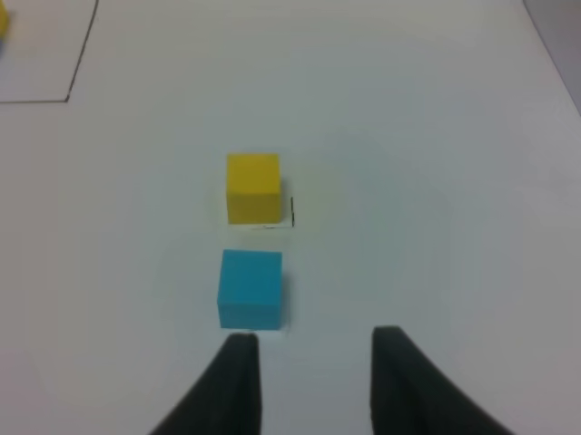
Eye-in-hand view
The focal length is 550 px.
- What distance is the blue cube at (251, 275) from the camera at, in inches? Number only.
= 14.6
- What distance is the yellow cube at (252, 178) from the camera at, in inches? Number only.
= 16.5
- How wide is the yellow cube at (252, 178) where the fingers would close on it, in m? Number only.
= 0.041
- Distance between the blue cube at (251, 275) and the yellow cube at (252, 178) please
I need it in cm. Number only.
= 8.5
